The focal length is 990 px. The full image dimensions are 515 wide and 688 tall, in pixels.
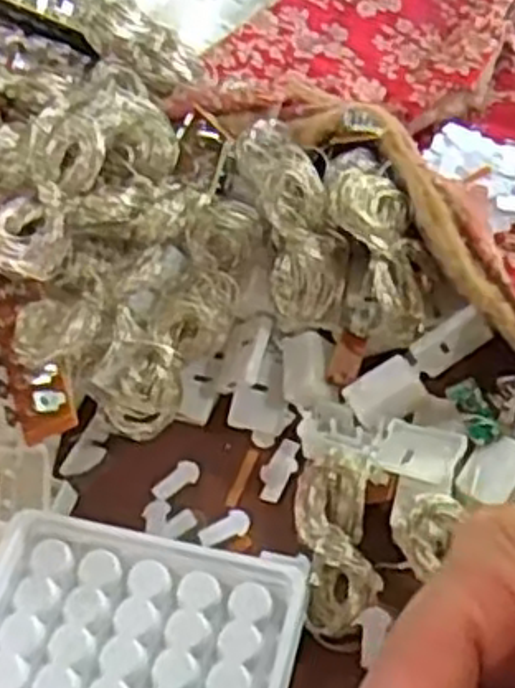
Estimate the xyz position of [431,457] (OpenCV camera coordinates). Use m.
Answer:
(0.056, 0.036, 0.319)

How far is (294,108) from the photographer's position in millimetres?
368

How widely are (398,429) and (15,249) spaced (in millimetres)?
139

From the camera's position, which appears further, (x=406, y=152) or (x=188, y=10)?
(x=188, y=10)

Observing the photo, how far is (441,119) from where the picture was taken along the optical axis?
0.411 meters

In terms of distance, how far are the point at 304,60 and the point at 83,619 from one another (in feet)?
0.859

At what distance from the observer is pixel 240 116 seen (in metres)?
0.355

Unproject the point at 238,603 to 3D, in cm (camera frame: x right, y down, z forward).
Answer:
(-0.5, 7.6, 30.1)

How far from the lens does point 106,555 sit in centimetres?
31.2

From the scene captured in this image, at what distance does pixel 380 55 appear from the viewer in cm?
43.5

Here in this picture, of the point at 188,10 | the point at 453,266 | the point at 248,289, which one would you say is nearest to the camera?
the point at 453,266

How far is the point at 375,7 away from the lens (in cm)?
44.9

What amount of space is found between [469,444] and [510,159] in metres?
0.132

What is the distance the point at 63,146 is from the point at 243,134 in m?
0.066

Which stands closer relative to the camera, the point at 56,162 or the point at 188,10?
the point at 56,162

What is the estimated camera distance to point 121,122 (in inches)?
13.71

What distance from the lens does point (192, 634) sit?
296 millimetres

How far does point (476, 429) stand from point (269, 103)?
138mm

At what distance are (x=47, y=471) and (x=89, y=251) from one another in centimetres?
7.7

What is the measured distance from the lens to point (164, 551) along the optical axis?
0.309m

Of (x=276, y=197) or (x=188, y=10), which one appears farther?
(x=188, y=10)

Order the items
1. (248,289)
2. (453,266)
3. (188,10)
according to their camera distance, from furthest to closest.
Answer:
(188,10) > (248,289) > (453,266)

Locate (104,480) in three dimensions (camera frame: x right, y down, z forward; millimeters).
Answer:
(-54, 48, 362)
